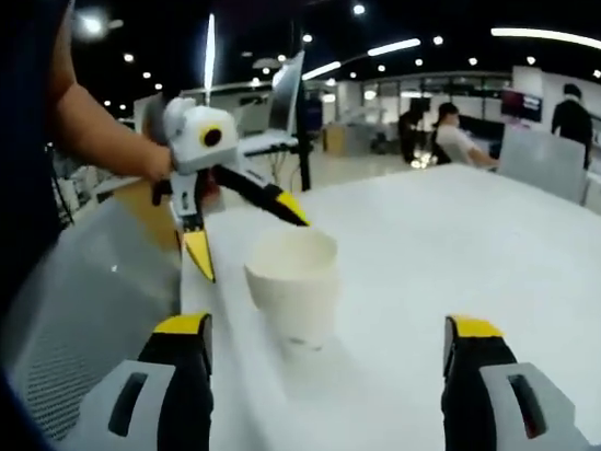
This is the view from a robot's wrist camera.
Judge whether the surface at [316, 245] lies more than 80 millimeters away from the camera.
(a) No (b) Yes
(b) Yes
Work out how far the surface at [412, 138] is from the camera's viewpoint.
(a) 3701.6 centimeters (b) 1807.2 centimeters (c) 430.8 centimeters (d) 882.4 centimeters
(c) 430.8 centimeters
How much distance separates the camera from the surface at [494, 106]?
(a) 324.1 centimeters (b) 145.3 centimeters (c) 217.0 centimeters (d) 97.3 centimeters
(a) 324.1 centimeters
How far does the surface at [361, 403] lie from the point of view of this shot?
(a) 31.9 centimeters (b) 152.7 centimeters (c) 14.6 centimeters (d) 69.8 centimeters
(c) 14.6 centimeters
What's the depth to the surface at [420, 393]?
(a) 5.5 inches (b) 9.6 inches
(a) 5.5 inches
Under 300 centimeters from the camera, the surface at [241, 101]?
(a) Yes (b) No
(b) No
